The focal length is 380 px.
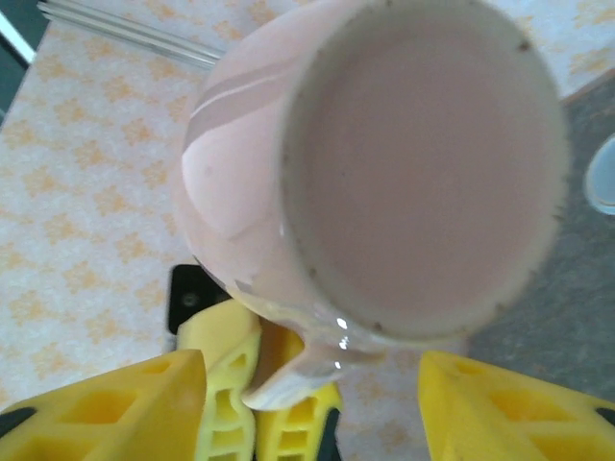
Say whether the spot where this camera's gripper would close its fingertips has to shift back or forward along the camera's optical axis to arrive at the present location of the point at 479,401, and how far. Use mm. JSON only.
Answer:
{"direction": "back", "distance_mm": 28}

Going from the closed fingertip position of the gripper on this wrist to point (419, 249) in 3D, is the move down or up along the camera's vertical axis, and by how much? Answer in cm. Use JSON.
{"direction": "up", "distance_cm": 3.2}

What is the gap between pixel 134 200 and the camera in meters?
0.687

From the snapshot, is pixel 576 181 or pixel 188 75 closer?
pixel 576 181

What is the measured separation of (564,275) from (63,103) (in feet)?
2.929

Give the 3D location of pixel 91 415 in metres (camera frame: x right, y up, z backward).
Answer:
(-0.042, -0.036, -0.071)

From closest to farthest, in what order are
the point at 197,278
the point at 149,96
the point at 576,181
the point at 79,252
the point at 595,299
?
the point at 197,278 < the point at 595,299 < the point at 576,181 < the point at 79,252 < the point at 149,96

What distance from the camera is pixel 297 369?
0.078 meters

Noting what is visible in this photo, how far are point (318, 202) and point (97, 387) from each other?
57 mm

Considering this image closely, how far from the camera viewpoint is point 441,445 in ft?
0.260

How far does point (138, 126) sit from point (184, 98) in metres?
0.103

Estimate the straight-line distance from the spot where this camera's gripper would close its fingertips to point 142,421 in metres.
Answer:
0.043

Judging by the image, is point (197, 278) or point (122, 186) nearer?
point (197, 278)

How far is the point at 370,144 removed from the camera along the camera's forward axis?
0.051 m

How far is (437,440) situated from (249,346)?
0.194ft

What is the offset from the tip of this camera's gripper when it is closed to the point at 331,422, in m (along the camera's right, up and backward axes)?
(0.007, -0.038, -0.047)

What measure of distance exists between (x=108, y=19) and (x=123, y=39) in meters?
0.040

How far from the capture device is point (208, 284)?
210 mm

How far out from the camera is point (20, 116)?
2.216ft

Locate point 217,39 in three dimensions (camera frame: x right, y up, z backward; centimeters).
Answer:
(-17.8, 35.7, -71.0)

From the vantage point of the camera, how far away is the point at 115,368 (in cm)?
63.2

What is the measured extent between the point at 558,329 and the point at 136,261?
67.9 centimetres

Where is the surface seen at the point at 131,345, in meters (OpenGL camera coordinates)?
(-0.310, -0.203, -0.642)

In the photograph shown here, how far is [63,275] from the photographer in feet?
2.108

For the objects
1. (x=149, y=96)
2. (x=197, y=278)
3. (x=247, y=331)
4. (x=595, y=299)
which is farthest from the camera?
(x=149, y=96)

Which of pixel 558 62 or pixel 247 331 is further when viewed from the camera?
pixel 558 62

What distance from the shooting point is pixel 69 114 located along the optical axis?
2.270 ft
